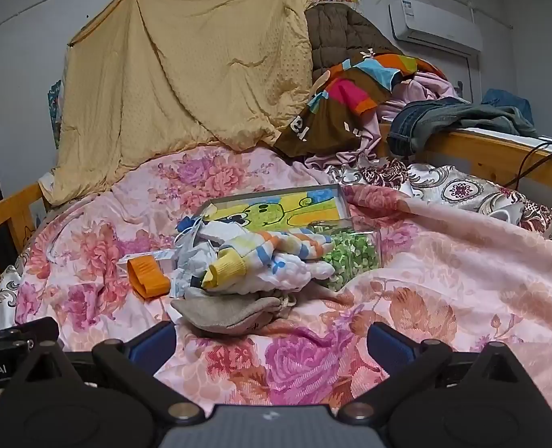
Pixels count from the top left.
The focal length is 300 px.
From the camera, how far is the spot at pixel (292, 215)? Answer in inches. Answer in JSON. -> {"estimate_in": 27}
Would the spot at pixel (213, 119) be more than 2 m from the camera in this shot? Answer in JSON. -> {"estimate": false}
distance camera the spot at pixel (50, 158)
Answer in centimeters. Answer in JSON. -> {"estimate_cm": 125}
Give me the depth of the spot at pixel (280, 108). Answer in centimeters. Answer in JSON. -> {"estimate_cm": 108}
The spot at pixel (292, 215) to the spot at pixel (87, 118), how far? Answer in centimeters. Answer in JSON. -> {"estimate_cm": 112}
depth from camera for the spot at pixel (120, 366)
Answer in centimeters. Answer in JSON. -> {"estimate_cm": 7}
